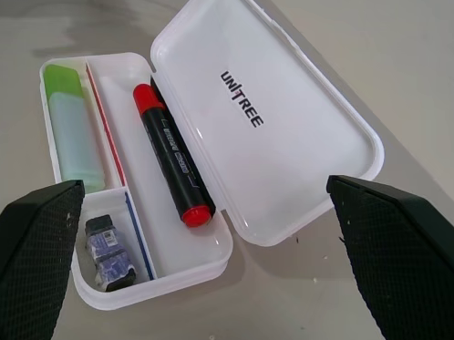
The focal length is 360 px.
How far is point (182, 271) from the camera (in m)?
0.200
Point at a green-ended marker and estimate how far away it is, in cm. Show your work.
Pixel: (78, 157)
Endpoints: (53, 132), (90, 124)
Span in pixels = √((90 - 53)² + (132 - 124)²) = 38 px
Real span ≈ 2.6 cm
Depth = focal length × real span / span in pixels = 360 × 2.6 / 38 = 24.6 cm
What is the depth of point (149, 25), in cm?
36.5
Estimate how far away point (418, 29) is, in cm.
42.7
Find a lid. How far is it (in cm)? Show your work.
Pixel: (267, 128)
Endpoints: (196, 164), (310, 61)
Span in pixels = √((310 - 196)² + (164 - 61)²) = 154 px
Real span ≈ 9.3 cm
Depth = focal length × real span / span in pixels = 360 × 9.3 / 154 = 21.7 cm
